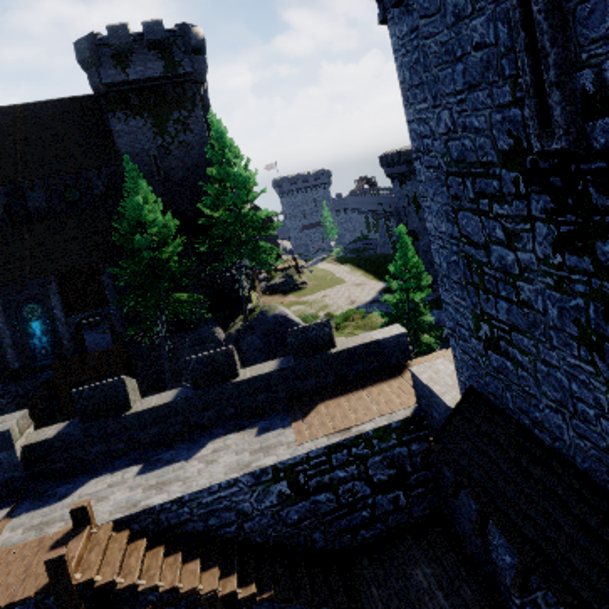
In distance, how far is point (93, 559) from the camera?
12289 millimetres

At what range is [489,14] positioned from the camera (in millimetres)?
6060

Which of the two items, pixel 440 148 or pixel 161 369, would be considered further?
pixel 161 369

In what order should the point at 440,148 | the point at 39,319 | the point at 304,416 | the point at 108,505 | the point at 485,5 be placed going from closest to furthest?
the point at 485,5 < the point at 440,148 < the point at 108,505 < the point at 304,416 < the point at 39,319

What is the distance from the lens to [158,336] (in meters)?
37.7

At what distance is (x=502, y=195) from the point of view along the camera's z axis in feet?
23.2

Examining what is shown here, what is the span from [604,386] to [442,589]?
27.0 ft

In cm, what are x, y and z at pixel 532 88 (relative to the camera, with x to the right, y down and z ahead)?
(257, -243, 543)

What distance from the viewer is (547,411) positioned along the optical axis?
7.62 metres

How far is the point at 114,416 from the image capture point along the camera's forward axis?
16.7m

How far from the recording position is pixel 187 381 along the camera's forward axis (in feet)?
124

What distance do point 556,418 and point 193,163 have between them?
35182mm

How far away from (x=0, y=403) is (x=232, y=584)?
2913 centimetres

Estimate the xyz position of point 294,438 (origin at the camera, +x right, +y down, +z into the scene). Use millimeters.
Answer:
(-110, 3304, 14708)

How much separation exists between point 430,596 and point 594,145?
35.4ft

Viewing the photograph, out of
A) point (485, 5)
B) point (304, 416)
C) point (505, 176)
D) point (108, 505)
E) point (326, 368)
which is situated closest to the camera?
point (485, 5)

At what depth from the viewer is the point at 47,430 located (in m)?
17.1

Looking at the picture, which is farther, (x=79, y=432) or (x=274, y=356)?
(x=274, y=356)

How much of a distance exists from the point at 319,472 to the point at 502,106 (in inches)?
403

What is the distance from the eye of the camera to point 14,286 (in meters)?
36.0

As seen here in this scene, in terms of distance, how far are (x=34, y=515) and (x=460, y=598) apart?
9935 millimetres

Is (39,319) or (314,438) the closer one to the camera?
(314,438)

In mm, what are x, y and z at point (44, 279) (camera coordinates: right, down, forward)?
(-15440, -1933, 36093)
